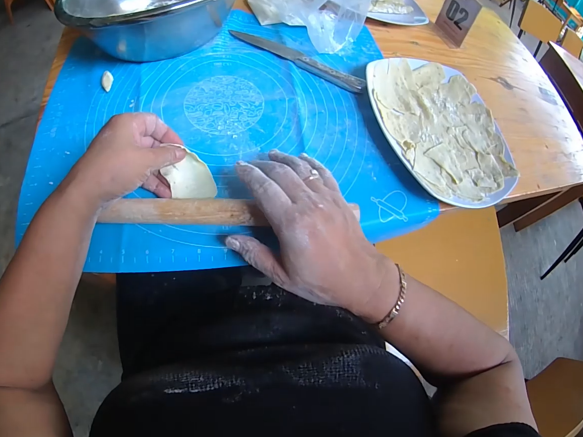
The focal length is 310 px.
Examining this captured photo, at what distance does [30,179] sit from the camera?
0.27 m

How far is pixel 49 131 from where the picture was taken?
29.6 cm

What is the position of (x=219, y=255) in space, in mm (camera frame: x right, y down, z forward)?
(-68, 36, 288)

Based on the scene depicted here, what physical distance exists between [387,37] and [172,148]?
414 millimetres

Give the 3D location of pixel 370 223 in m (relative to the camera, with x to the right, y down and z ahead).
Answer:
(0.085, 0.005, 0.325)

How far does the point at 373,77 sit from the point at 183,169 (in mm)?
269

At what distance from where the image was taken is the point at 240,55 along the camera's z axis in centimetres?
37.4

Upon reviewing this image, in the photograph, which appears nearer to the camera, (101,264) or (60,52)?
(101,264)

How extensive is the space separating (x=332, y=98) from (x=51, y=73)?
42.3cm

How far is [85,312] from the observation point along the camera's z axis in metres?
0.81

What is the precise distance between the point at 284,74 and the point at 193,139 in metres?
0.15

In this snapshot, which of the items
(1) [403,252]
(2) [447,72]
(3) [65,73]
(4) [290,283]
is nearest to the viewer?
(4) [290,283]

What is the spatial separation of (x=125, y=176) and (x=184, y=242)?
0.09 m

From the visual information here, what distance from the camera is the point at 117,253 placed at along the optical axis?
26.4 cm

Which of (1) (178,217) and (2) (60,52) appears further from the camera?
(2) (60,52)

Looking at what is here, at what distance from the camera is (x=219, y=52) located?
0.37m

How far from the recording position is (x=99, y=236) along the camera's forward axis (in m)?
0.27

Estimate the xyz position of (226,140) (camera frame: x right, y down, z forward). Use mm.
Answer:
(-69, -86, 328)

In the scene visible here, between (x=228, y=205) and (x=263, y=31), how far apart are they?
0.995 ft

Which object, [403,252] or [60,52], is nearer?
[60,52]

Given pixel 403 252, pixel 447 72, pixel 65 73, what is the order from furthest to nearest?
pixel 403 252 > pixel 447 72 > pixel 65 73

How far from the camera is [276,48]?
15.21 inches

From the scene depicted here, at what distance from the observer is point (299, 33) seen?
0.41m
